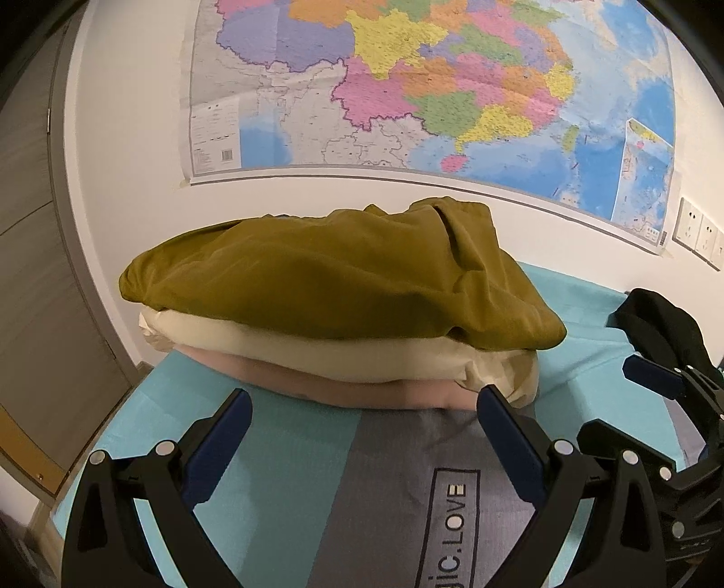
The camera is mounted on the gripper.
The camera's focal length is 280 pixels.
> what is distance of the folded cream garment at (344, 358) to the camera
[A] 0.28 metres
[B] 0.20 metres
B
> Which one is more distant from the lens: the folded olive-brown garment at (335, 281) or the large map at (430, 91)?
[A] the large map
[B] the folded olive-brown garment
A
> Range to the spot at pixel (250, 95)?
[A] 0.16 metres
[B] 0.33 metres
B
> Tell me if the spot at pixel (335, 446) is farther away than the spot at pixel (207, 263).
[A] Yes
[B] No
B
